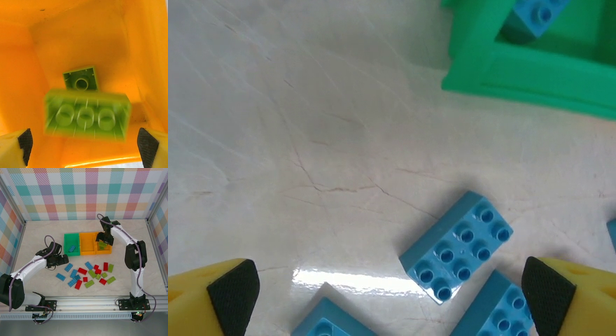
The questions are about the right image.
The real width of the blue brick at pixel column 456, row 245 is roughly 1.4 inches.
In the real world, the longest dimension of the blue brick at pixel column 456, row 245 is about 2.4 inches.
